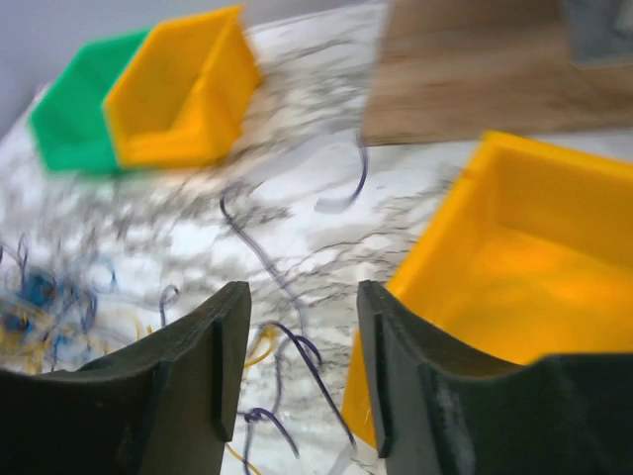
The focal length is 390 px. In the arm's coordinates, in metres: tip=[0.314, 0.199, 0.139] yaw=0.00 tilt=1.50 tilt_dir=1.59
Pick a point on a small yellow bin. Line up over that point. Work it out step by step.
Small yellow bin: pixel (174, 108)
Spot straight below the gripper: (351, 350)
Gap right in the picture ≈ -0.212 m
Gap up in the picture ≈ 0.341 m
Picture right, in the arm's axes = (cos(yaw), sin(yaw)) = (cos(0.00), sin(0.00)) = (1.000, 0.000)
Picture up, in the arm's axes = (-sin(yaw), cos(yaw)) = (0.000, 1.000)
Move = gap right · picture right + gap up · picture up = -0.212 · (1.000, 0.000) + 0.341 · (0.000, 1.000) = (-0.212, 0.341) m
Goal = tip + move = (0.314, 0.199) + (-0.212, 0.341) = (0.102, 0.540) m
Length of the move = √((-0.212)² + 0.341²) = 0.402 m
Lined up before the move (within 0.02 m)? 0.402 ≥ 0.02, so no
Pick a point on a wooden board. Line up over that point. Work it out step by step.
Wooden board: pixel (467, 68)
Spot straight below the gripper: (351, 350)
Gap right in the picture ≈ 0.114 m
Gap up in the picture ≈ 0.254 m
Picture right, in the arm's axes = (cos(yaw), sin(yaw)) = (cos(0.00), sin(0.00)) = (1.000, 0.000)
Picture up, in the arm's axes = (-sin(yaw), cos(yaw)) = (0.000, 1.000)
Move = gap right · picture right + gap up · picture up = 0.114 · (1.000, 0.000) + 0.254 · (0.000, 1.000) = (0.114, 0.254) m
Goal = tip + move = (0.314, 0.199) + (0.114, 0.254) = (0.428, 0.453) m
Length of the move = √(0.114² + 0.254²) = 0.278 m
Lined up before the move (within 0.02 m)? 0.278 ≥ 0.02, so no
